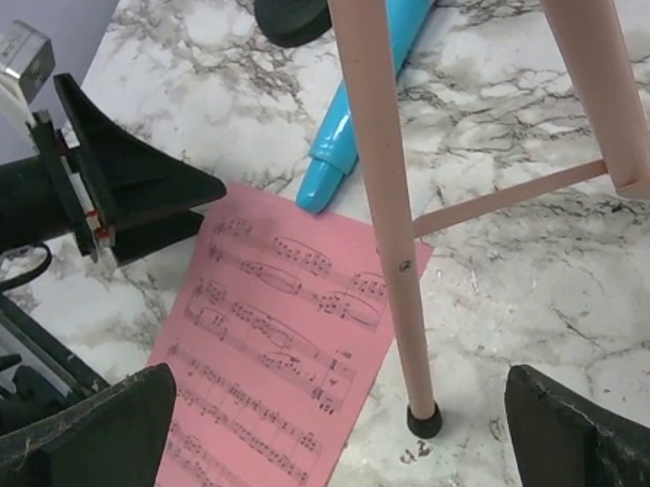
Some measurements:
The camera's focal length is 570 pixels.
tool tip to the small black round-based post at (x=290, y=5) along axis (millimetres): 414
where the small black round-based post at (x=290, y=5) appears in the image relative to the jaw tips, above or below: above
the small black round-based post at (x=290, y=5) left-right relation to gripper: left
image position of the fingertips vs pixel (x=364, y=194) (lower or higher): lower
